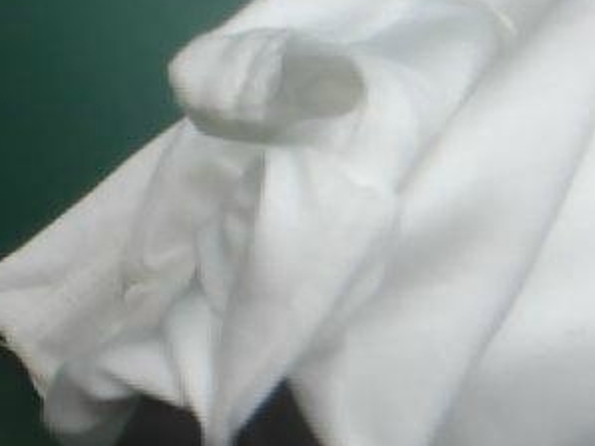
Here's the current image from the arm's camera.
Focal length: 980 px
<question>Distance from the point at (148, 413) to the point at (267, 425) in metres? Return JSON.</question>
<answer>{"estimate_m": 0.013}</answer>
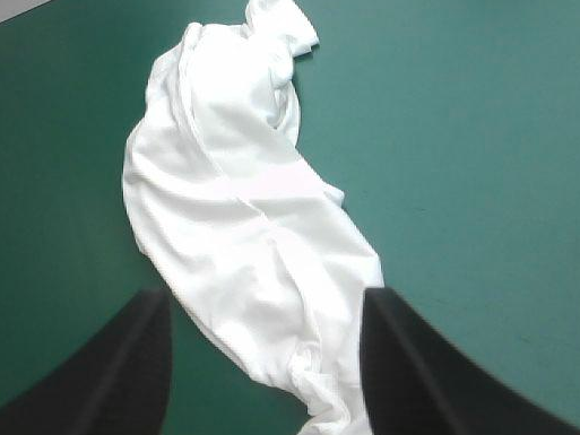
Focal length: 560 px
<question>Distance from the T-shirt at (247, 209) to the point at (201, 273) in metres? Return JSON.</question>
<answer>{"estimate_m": 0.066}</answer>
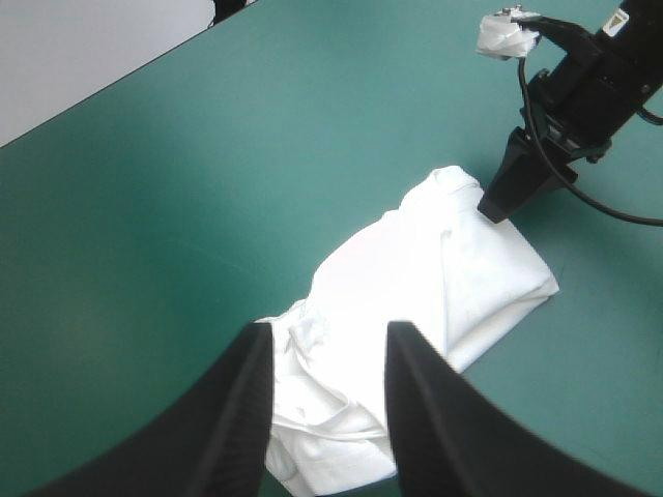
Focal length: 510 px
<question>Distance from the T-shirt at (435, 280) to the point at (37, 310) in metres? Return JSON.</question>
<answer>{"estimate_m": 0.385}</answer>
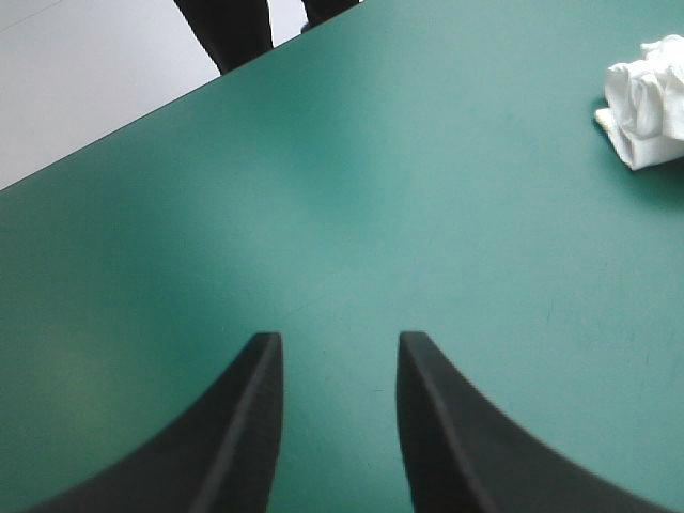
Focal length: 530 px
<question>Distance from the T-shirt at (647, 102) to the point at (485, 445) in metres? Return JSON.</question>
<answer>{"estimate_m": 0.512}</answer>
